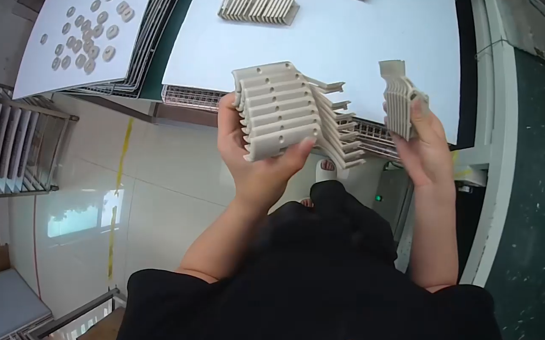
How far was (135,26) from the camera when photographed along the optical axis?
45.4cm

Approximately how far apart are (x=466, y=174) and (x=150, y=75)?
0.885 m

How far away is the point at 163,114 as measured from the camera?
1.509 m

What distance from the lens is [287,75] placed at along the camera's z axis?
20.1 centimetres

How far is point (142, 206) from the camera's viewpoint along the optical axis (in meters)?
1.572

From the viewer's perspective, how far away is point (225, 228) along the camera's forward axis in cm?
28.9

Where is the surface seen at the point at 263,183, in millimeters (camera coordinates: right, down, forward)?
(-8, 11, 225)

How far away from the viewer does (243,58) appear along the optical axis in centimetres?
45.5

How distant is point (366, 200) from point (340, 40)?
103.1 cm

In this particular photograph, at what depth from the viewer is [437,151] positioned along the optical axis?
0.264m

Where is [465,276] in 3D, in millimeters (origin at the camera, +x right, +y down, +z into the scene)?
(458, 254, 454)

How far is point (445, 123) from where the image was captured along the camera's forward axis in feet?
1.352

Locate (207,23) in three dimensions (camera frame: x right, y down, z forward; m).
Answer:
(-0.136, -0.303, 0.464)

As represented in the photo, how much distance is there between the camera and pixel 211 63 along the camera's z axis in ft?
1.514
